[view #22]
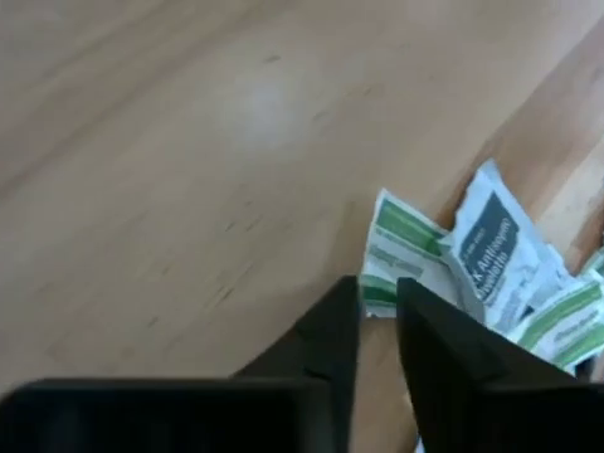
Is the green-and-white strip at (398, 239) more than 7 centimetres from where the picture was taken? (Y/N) Y
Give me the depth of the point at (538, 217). about 14.6 centimetres
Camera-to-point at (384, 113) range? about 10.4 centimetres
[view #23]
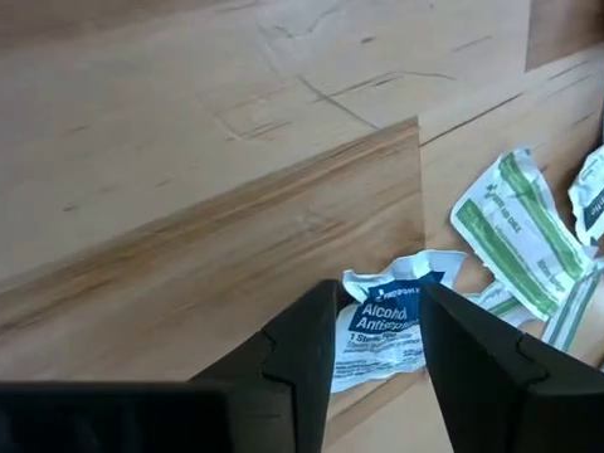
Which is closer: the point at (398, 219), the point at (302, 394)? the point at (302, 394)
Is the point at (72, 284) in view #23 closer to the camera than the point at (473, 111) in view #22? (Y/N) Y
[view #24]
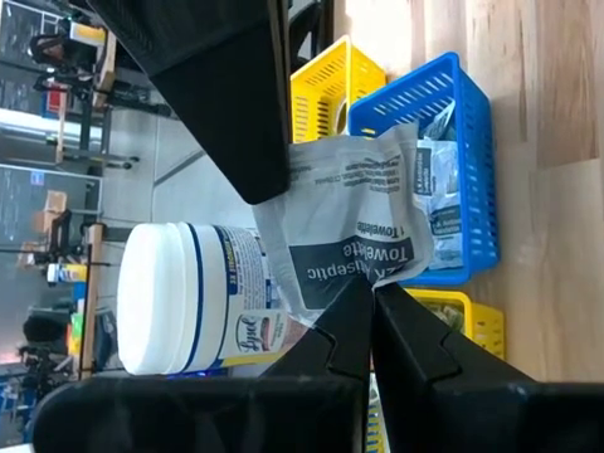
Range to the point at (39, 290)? about 363.8 centimetres
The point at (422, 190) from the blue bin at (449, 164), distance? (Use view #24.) about 2.9 centimetres
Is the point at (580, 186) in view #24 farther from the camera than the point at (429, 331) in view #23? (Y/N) Y
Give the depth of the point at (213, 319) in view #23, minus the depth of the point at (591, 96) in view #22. -5.9 centimetres
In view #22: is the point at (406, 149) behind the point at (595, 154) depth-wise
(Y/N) N
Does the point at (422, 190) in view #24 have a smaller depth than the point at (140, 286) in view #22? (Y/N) N
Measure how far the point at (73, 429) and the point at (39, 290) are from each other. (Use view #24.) about 424.8 centimetres
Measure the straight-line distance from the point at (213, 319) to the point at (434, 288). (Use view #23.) about 5.1 centimetres
